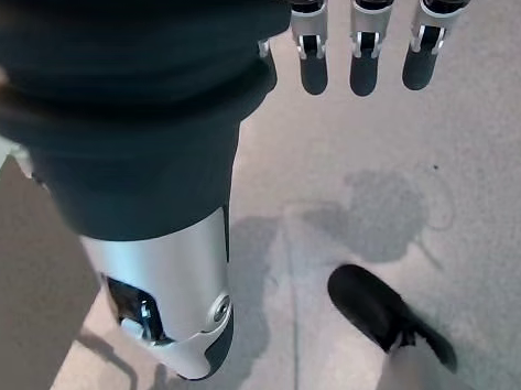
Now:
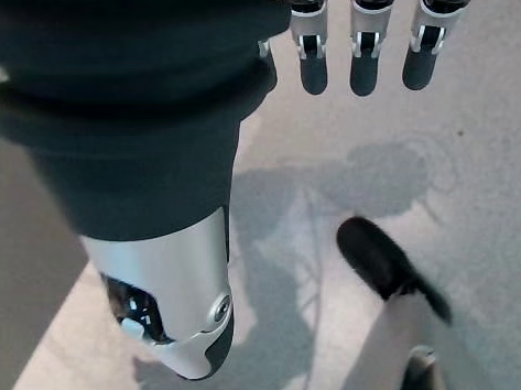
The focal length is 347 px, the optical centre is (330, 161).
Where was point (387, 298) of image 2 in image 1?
[387, 349]
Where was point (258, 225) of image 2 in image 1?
[246, 285]
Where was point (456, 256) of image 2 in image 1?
[451, 291]
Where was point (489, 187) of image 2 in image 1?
[472, 217]
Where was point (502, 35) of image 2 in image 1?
[459, 72]
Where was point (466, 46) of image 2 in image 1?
[428, 85]
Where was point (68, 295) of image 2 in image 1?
[51, 389]
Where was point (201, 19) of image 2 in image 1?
on the gripper
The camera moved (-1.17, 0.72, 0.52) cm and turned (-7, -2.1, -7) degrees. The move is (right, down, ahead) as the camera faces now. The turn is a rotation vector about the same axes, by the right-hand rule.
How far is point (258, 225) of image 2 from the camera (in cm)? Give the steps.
In image 1: (246, 285)
Lens distortion: small
Without the rotation = (246, 285) rotated by (7, 2.1, 7) degrees = (251, 228)
Parallax in x = 251 - 258 = -7 px, too small to triangulate
Depth by eye: about 55.2 cm
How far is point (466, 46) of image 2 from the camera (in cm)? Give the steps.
In image 1: (428, 85)
Lens distortion: small
Without the rotation = (428, 85) rotated by (7, 2.1, 7) degrees = (457, 52)
Parallax in x = 457 - 466 = -9 px, too small to triangulate
Depth by eye: about 53.4 cm
